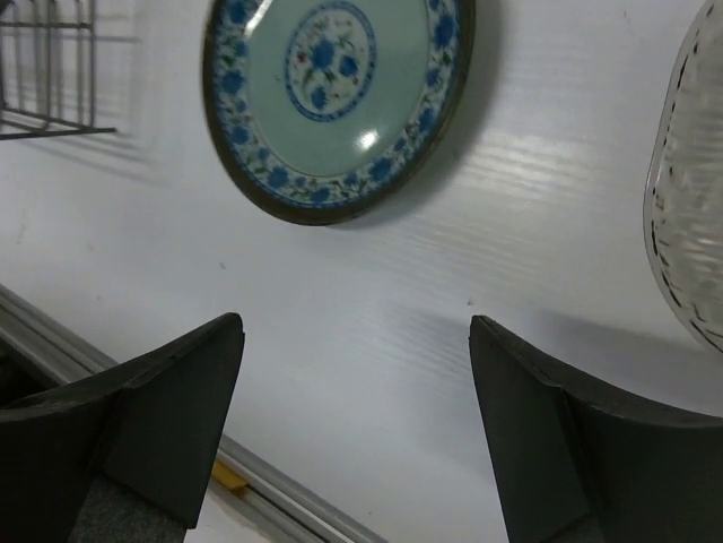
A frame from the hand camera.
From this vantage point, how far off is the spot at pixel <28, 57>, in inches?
Estimated at 14.4 in.
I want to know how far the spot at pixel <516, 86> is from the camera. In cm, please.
The depth is 16.6 cm.
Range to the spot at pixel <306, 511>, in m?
Roughly 0.251 m.
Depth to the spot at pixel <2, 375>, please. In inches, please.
Approximately 16.2 in.
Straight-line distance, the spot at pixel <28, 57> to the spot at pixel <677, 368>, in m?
It comes to 0.492 m.
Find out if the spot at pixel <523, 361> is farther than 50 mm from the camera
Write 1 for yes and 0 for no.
1
